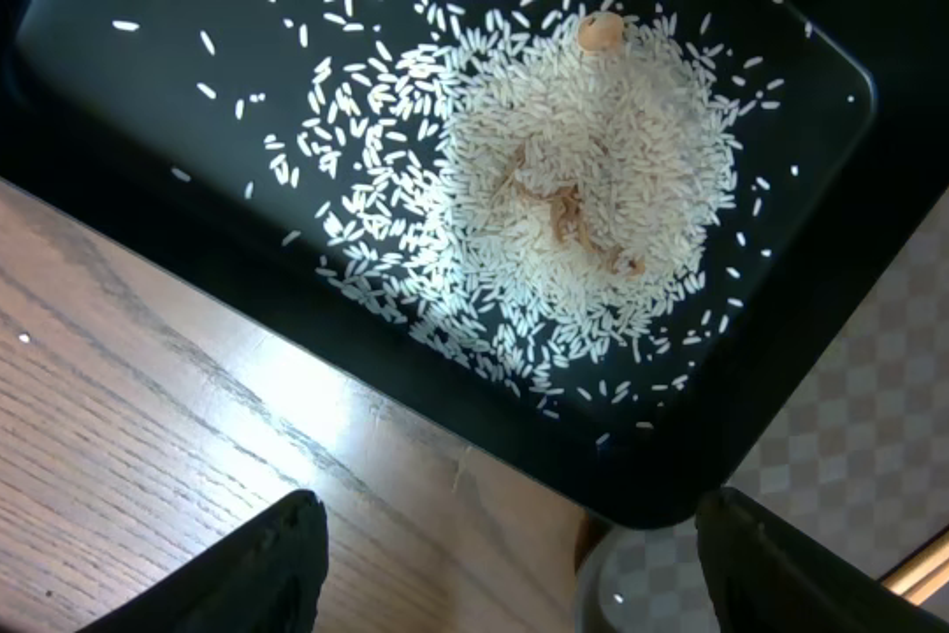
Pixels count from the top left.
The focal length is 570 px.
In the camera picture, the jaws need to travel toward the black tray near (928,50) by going up.
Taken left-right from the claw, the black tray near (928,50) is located 5.2 inches right.
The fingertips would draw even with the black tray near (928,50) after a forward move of 5.0 inches.
